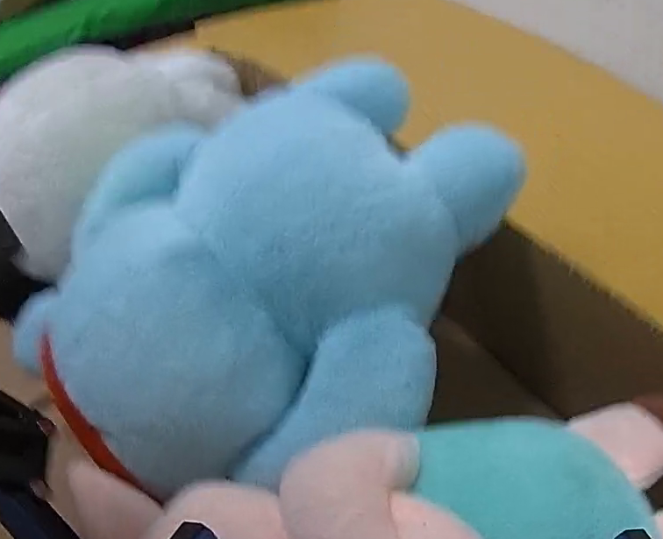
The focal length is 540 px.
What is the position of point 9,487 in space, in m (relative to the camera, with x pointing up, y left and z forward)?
(-0.070, 0.120, 0.159)

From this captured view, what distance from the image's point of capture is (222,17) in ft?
3.636

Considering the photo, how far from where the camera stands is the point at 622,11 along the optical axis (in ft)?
1.728

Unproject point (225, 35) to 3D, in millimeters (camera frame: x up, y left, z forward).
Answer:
(323, 150, 684)

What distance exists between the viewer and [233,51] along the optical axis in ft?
2.053

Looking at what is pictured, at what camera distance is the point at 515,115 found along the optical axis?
45.5cm

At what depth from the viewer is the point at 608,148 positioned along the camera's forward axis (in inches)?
16.29

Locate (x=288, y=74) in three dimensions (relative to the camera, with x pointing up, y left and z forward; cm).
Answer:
(20.7, 5.0, 54.5)

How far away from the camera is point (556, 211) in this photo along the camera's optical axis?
0.345 m

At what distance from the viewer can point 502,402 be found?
24.6 cm

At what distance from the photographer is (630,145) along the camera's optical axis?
0.420m

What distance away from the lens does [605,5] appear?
1.785 feet
